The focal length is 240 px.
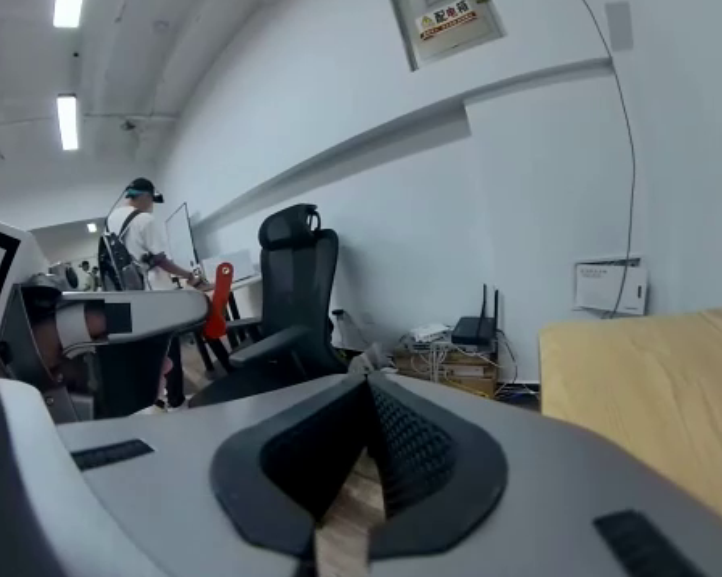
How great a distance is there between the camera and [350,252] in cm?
151.0

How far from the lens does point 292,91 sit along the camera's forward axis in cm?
124.6

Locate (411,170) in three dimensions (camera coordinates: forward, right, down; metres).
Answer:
(1.117, 0.256, -0.592)

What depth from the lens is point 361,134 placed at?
110.2 cm

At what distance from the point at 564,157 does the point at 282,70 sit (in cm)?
175.2

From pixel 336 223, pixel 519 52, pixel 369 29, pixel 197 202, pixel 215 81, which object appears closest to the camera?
pixel 519 52

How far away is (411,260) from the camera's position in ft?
4.201

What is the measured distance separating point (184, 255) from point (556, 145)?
342.9 cm

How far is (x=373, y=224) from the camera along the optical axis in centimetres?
135.3

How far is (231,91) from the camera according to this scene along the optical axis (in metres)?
1.606

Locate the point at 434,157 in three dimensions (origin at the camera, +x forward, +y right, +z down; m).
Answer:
(1.030, 0.352, -0.622)

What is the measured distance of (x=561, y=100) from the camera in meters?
0.593

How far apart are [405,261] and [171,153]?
3.937 meters

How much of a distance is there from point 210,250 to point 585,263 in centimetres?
352.2

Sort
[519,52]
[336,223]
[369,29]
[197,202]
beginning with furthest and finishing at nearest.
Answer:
[197,202]
[336,223]
[369,29]
[519,52]

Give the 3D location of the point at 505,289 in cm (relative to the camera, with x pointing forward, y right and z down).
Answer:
(98.1, 63.2, 1.7)

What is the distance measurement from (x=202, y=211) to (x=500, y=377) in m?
3.134

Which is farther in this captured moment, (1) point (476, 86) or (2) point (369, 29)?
(2) point (369, 29)

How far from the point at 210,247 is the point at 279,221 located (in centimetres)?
238.3

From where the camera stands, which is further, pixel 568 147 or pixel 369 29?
pixel 369 29

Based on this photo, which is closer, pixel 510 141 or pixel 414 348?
pixel 510 141

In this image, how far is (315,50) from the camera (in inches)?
41.52

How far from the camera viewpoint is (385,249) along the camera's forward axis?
1351 millimetres
